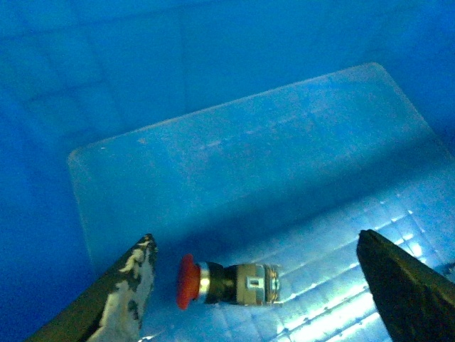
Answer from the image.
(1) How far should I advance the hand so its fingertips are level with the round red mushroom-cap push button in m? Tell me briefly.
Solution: About 0.065 m along the axis.
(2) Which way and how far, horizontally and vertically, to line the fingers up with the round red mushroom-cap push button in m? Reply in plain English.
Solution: 0.041 m to the left and 0.094 m down, then it's aligned.
